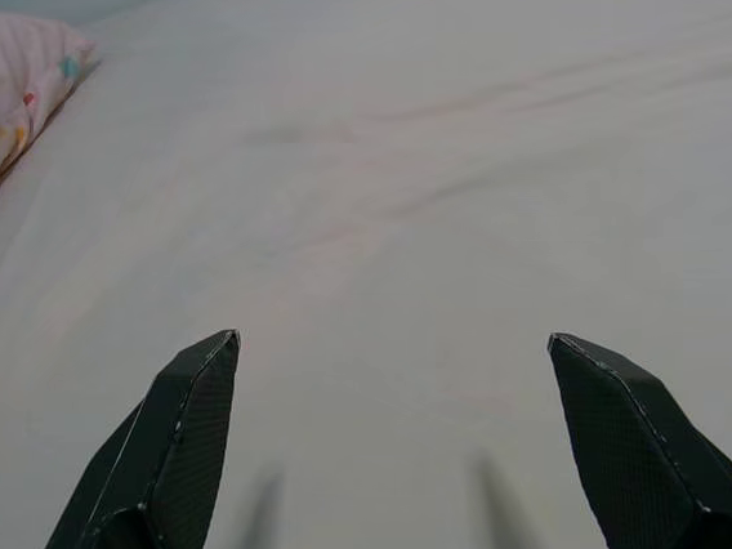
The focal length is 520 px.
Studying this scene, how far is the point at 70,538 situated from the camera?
6.1cm

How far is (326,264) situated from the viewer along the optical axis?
0.28 m

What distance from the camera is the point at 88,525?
62 mm

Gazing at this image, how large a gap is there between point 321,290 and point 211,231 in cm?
10.4

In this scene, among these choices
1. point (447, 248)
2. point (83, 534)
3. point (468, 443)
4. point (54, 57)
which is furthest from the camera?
point (54, 57)

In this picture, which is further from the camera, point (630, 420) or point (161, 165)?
point (161, 165)

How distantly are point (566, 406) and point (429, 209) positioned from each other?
20.8 cm

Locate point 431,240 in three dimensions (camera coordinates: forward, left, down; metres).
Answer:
(0.279, -0.034, -0.018)

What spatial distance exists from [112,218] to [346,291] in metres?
0.22

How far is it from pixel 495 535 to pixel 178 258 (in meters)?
0.23

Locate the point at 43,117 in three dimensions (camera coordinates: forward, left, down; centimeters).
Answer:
(57.5, 36.1, -17.5)

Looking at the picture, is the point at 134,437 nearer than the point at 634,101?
Yes

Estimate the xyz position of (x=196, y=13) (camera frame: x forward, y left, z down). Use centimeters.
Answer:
(80.8, 26.4, -40.6)

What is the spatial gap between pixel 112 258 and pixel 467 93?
280 mm

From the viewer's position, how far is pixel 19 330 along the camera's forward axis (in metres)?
0.30

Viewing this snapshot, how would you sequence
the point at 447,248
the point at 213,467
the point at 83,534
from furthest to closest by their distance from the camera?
the point at 447,248 > the point at 213,467 > the point at 83,534

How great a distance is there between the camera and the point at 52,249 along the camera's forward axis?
14.63 inches

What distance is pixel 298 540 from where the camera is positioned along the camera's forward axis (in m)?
0.18

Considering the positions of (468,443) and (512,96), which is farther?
(512,96)

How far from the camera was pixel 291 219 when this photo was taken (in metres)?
0.32

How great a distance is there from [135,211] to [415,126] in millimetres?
213

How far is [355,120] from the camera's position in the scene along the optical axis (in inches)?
15.99

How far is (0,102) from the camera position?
0.55 meters
